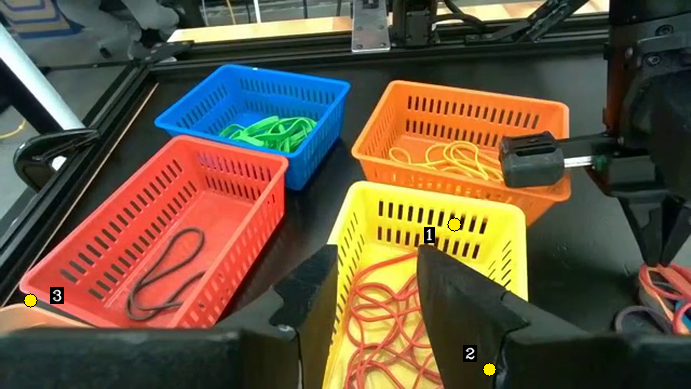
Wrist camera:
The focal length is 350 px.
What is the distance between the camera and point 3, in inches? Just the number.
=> 10.6
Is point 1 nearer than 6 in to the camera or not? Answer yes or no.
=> no
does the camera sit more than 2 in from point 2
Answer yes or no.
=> yes
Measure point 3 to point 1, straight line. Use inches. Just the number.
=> 12.9
